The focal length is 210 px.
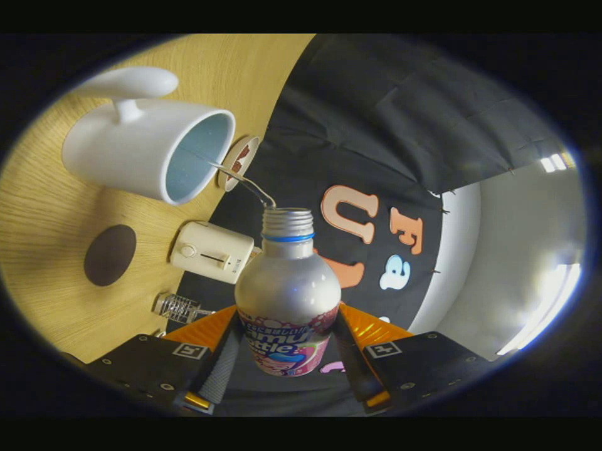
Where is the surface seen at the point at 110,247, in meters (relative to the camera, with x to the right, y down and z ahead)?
(-0.211, 0.025, 0.154)

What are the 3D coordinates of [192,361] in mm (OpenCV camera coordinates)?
(-42, 63, 56)

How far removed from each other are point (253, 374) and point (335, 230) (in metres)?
0.831

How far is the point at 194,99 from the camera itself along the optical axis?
17.1 cm

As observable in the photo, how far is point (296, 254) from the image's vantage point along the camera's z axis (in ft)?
0.351

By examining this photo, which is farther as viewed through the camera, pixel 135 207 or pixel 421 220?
pixel 421 220

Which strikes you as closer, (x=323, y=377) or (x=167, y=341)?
(x=167, y=341)

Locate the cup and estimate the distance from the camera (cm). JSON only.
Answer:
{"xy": [151, 149], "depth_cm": 6.6}

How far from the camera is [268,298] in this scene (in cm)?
9.7

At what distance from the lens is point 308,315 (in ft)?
0.322

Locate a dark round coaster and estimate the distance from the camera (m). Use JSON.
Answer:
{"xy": [110, 255], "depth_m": 0.154}

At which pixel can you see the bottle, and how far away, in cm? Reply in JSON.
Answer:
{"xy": [287, 294], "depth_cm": 9.7}

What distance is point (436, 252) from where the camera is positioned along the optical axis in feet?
3.309

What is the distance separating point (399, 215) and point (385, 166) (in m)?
0.282

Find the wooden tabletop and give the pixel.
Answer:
(44, 213)

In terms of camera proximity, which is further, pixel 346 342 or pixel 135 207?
pixel 135 207

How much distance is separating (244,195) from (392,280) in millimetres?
808

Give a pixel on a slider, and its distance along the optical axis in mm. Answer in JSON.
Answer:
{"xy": [211, 250], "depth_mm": 417}

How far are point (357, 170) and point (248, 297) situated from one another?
0.896 metres

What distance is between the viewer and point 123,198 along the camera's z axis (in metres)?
0.156

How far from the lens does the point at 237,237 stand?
45.3 centimetres

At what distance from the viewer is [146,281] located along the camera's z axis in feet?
0.978

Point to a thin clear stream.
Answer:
(245, 181)
